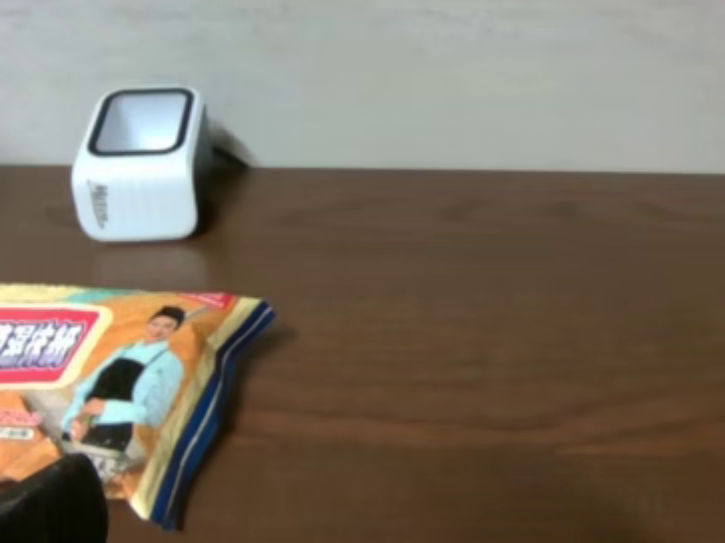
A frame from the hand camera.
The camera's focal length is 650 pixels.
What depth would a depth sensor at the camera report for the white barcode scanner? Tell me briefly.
18.4 inches.
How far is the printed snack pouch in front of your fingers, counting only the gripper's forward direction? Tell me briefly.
7.3 inches in the pointing direction.
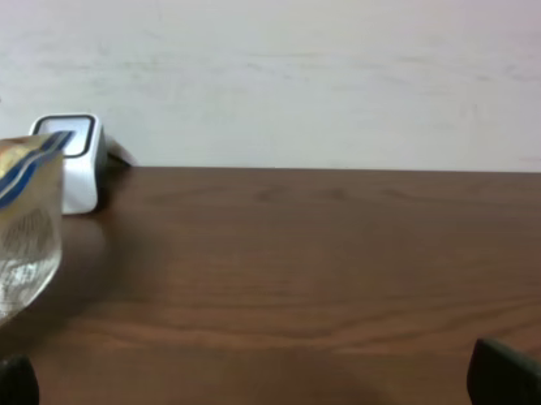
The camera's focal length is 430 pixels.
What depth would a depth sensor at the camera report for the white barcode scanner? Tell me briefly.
18.7 inches.
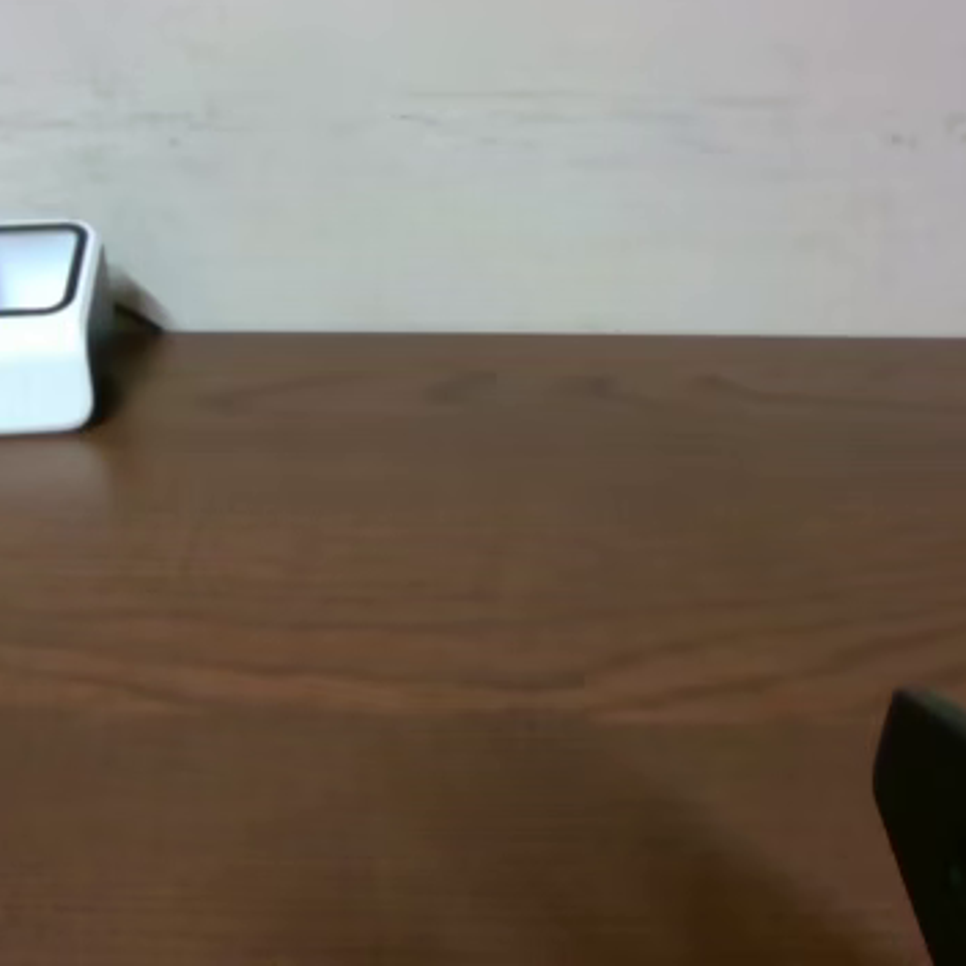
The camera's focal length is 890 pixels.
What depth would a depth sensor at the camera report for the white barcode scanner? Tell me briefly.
18.4 inches.
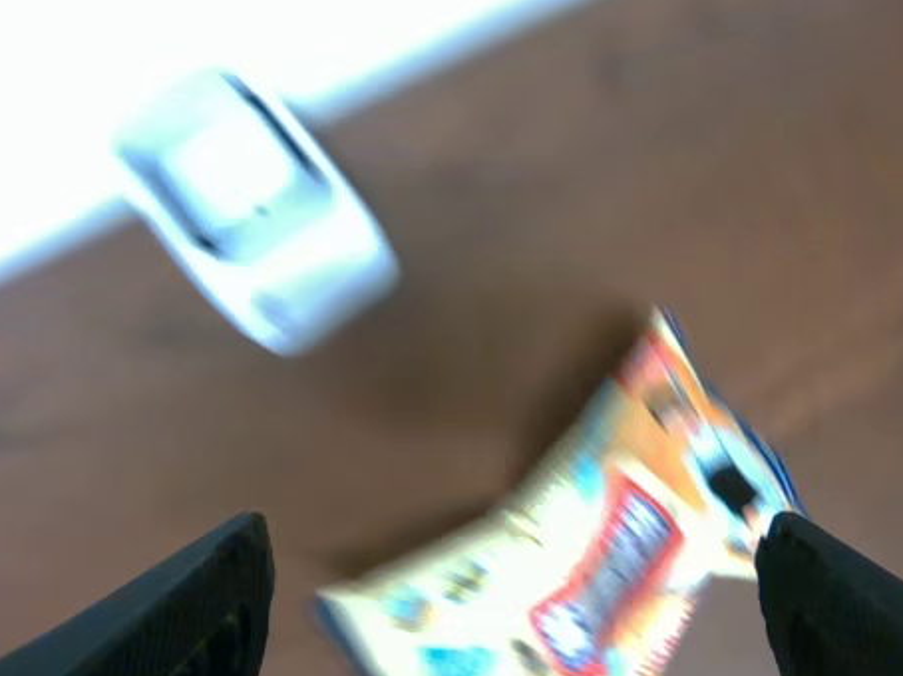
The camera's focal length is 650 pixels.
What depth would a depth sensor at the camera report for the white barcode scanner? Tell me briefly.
13.0 inches.
